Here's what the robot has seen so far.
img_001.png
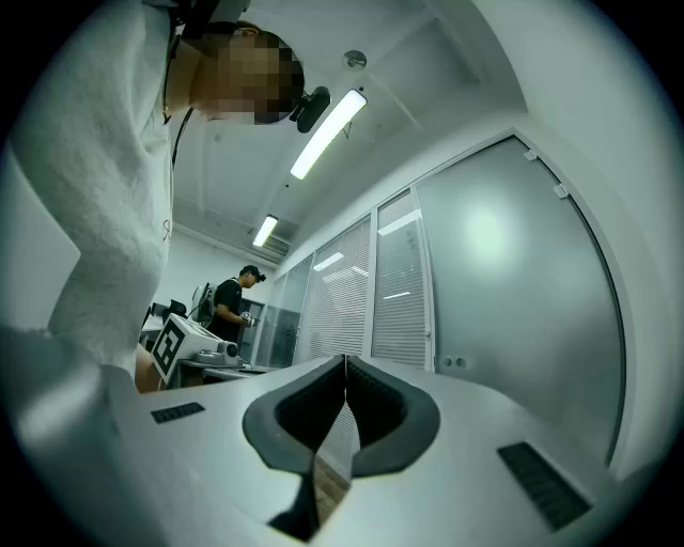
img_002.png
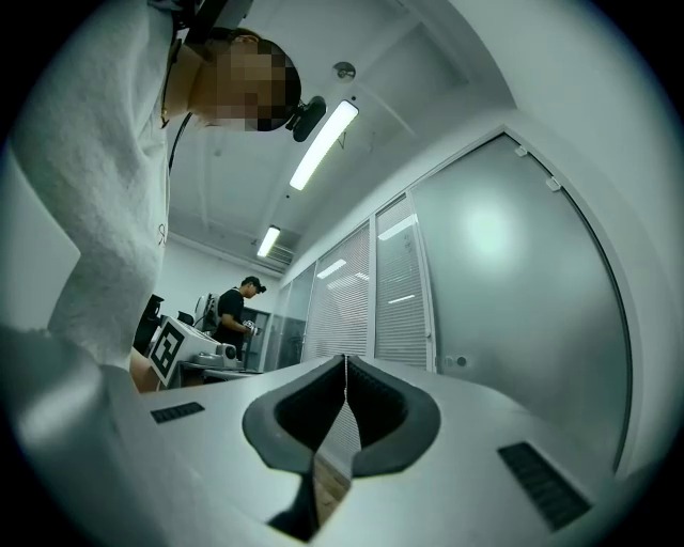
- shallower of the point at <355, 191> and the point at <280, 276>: point at <355, 191>
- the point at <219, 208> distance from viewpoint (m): 3.0
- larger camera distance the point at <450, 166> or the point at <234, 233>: point at <234, 233>
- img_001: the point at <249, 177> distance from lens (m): 2.5
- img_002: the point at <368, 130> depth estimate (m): 1.8
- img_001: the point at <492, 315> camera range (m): 0.5
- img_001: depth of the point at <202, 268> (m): 3.2
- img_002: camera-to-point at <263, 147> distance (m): 1.9
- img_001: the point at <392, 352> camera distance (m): 0.9
